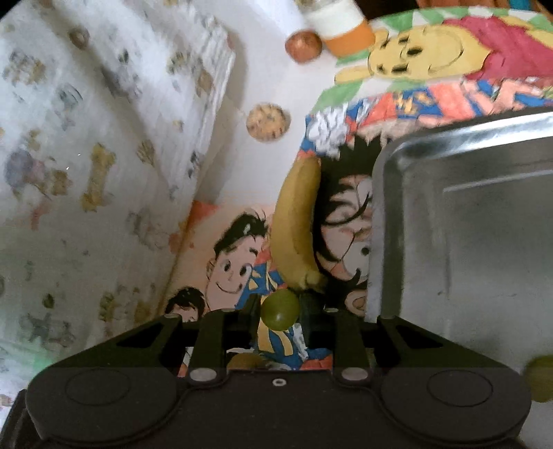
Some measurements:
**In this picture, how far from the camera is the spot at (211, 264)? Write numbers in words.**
thirty centimetres

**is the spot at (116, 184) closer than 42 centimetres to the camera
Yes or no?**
yes

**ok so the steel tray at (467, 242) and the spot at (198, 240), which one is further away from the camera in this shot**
the spot at (198, 240)

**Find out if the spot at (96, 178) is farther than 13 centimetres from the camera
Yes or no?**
yes

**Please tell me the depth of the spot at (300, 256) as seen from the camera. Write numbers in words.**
nineteen centimetres

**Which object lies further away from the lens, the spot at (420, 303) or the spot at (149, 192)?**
the spot at (149, 192)

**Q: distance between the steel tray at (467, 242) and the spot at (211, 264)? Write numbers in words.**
twenty-six centimetres

